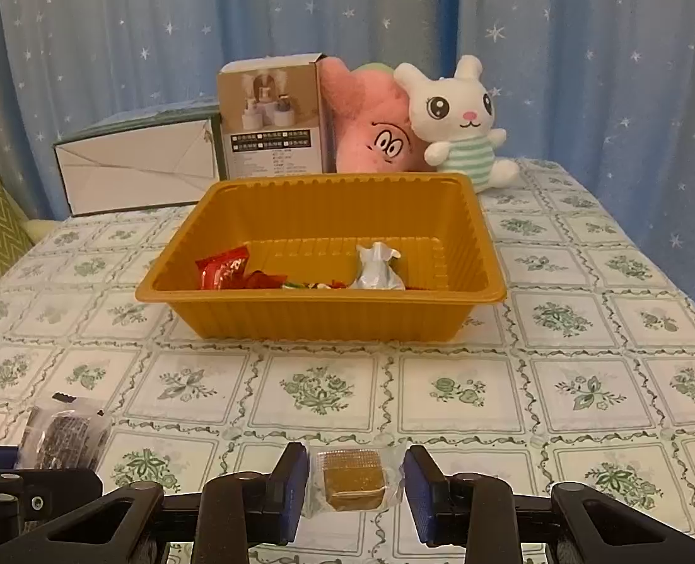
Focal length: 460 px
Which would the camera see as farther away: the point at <318, 553> or the point at <388, 338>?
the point at <388, 338>

which is nearer, the point at <9, 411> or the point at <2, 303>
the point at <9, 411>

Is the point at <174, 428> or is the point at <569, 128> the farther one from the camera?
the point at <569, 128>

